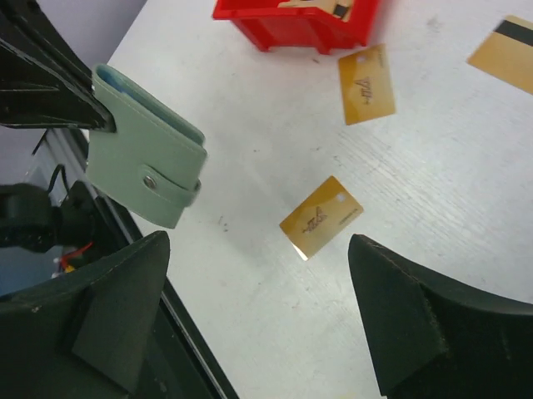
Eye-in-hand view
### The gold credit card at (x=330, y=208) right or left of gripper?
Right.

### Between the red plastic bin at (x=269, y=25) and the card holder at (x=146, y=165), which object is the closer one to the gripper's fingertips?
The card holder.

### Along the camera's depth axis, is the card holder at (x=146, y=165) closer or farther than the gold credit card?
Closer.

